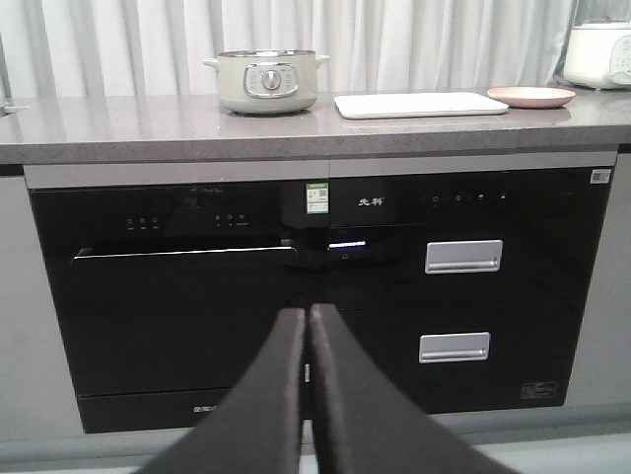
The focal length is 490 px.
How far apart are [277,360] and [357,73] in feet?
5.005

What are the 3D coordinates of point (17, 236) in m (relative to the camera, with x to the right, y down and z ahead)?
(-0.571, 0.040, 0.978)

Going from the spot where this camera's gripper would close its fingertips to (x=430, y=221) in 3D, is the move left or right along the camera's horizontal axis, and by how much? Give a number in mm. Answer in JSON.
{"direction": "right", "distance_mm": 261}

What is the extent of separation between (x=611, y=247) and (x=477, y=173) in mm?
380

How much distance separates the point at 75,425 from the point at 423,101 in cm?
116.3

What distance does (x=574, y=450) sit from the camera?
125.0 centimetres

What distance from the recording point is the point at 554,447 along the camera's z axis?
126.2 cm

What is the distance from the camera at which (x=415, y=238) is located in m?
1.022

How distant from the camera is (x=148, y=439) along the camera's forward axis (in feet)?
3.965

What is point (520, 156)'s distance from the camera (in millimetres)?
968

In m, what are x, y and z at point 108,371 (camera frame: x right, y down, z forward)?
(-0.440, 0.351, 1.109)

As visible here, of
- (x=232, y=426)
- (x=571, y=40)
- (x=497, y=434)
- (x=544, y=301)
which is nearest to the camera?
(x=232, y=426)

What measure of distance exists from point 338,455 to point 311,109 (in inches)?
45.82

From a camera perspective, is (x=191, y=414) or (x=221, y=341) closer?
(x=221, y=341)

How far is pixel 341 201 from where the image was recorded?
978mm

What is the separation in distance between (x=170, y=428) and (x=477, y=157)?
37.08 inches

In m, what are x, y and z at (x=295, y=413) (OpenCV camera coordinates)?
(-0.001, 0.029, 0.073)

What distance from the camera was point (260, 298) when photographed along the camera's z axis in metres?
1.041

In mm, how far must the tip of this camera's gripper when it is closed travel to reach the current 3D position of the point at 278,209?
857

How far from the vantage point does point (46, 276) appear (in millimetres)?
1012

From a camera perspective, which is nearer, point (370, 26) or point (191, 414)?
point (191, 414)

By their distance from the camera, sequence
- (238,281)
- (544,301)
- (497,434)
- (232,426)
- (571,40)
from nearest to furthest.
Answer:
(232,426)
(238,281)
(544,301)
(497,434)
(571,40)

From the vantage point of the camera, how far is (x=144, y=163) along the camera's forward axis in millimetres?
949

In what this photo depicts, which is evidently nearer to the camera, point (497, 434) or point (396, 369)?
point (396, 369)

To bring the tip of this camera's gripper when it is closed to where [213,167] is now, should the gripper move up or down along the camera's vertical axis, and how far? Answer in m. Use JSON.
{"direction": "up", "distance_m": 0.123}

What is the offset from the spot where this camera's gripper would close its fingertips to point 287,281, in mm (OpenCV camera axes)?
(-35, 108, 908)

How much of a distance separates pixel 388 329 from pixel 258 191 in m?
0.439
